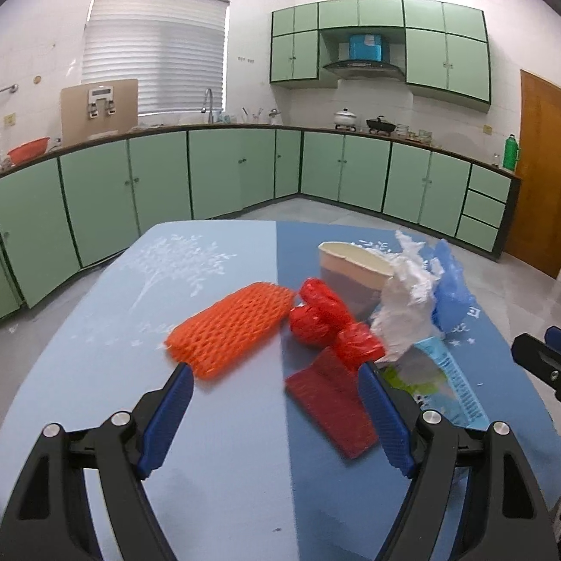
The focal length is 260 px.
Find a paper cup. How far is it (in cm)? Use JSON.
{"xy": [351, 276], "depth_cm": 24.1}
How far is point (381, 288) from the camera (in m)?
0.230
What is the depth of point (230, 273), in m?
0.352
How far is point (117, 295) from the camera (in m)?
0.304
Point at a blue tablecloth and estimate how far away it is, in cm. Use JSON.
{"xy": [232, 453], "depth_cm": 15.6}
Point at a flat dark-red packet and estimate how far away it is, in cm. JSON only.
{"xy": [332, 406], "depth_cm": 17.6}
